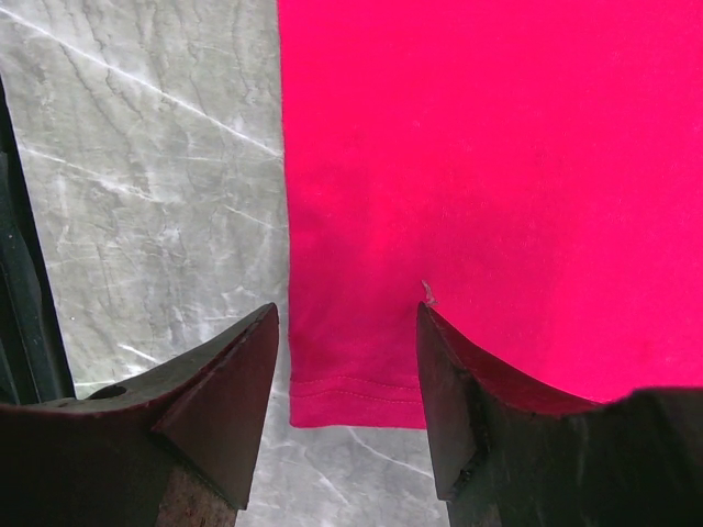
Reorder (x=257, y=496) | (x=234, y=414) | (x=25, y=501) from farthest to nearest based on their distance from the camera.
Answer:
(x=257, y=496)
(x=234, y=414)
(x=25, y=501)

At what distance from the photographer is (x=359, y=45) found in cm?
12.3

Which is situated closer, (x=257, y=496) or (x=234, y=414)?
(x=234, y=414)

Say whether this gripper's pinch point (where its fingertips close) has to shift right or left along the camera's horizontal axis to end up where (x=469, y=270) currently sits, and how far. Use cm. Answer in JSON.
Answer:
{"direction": "right", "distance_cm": 4.4}

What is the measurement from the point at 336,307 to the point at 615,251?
0.099 m

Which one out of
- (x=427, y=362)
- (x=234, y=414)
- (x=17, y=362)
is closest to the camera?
(x=234, y=414)

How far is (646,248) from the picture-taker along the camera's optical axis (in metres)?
0.146

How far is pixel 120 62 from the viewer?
0.418 ft

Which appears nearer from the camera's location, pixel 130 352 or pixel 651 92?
pixel 651 92

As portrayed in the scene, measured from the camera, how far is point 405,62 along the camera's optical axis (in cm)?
12.5

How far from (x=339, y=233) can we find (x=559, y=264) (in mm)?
77

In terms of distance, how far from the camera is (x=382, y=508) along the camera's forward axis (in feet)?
0.680

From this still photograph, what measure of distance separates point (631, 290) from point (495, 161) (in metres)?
0.070

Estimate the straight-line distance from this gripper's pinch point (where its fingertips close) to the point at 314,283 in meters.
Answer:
0.016

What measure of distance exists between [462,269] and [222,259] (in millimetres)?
85

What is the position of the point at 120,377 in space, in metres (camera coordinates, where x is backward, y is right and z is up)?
(-0.178, -0.100, -0.048)

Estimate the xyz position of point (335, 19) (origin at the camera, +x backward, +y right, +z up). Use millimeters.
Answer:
(-120, -7, 68)

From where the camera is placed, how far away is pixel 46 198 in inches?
5.76

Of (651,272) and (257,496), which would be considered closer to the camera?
(651,272)

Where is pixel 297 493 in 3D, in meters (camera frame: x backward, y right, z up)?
(-0.205, -0.030, -0.111)

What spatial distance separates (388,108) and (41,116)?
4.30 inches

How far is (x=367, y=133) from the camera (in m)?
0.133

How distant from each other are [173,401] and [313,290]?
0.087 m

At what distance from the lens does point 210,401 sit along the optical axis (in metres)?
0.085

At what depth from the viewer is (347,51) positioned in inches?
4.87

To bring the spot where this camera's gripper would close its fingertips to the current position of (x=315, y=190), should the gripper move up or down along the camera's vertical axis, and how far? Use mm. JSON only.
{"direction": "up", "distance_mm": 41}

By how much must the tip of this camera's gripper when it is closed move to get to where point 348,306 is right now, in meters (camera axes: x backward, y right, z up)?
(-0.010, 0.001, 0.002)
